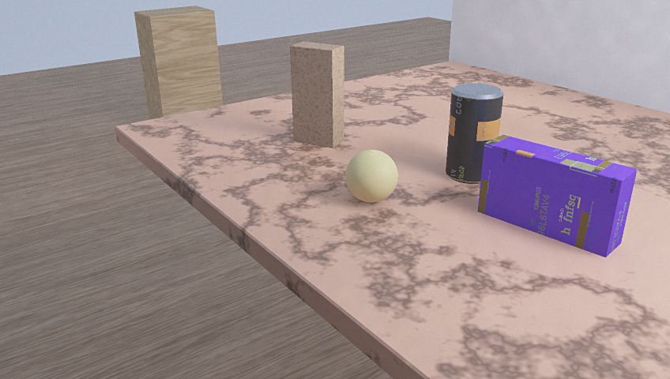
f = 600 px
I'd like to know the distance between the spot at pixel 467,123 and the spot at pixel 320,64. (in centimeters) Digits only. 24
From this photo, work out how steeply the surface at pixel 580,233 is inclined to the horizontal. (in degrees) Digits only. 90
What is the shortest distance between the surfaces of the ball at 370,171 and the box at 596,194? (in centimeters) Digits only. 10
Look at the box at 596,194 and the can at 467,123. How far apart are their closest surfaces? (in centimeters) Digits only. 5
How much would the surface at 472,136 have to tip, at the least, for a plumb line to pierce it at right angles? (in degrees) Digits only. 90
